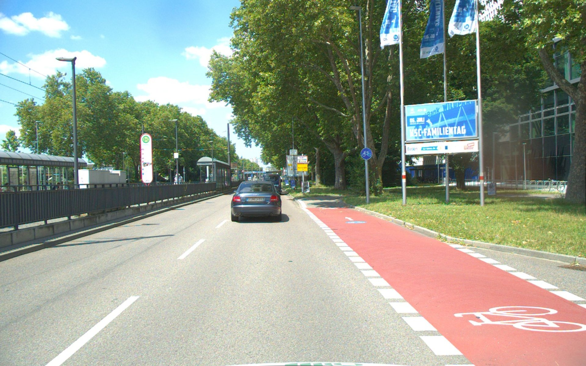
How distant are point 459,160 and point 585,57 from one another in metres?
39.9

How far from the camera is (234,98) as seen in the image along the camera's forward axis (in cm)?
5203

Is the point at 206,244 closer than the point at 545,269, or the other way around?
the point at 545,269

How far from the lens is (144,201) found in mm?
21722

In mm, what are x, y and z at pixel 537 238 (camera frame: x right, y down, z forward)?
(5275, 1239, 10841)

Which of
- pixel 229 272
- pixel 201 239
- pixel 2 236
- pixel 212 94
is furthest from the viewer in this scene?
pixel 212 94

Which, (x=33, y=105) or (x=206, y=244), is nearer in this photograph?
(x=206, y=244)

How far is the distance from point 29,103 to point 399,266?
259 ft

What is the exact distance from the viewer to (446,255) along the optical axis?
32.4ft

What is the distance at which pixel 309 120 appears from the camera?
51.5m

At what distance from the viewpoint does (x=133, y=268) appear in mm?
8483

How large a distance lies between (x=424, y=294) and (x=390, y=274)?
4.28 ft

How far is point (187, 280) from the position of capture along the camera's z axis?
24.3 ft

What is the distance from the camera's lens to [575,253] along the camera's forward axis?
30.2 ft

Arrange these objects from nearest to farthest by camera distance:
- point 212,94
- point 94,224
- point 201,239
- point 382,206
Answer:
point 201,239, point 94,224, point 382,206, point 212,94

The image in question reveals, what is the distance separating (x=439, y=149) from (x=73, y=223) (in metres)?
14.8

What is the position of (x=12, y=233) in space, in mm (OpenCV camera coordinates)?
(-6084, 1096, 10517)

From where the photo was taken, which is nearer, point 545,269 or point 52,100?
point 545,269

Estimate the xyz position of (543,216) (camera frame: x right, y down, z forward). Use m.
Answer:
(7.11, 1.00, 14.25)

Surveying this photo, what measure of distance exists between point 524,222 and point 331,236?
514cm

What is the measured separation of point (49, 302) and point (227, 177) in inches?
2171

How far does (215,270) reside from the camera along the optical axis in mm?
8311

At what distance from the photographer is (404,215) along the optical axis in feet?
57.5
